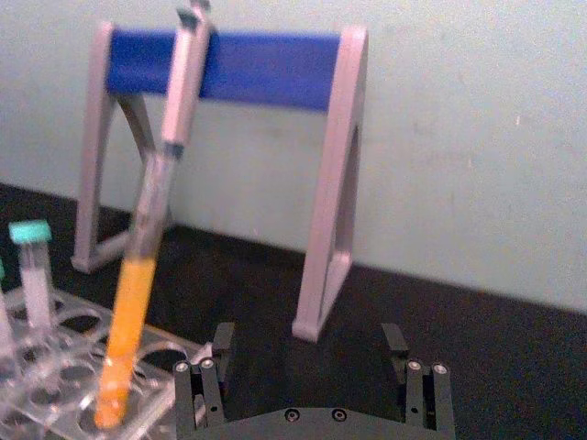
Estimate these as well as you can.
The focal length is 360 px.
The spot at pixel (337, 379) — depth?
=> 0.298 m
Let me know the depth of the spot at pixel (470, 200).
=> 0.421 m
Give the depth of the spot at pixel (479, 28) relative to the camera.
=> 0.365 m
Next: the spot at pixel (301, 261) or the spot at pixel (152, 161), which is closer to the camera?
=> the spot at pixel (152, 161)
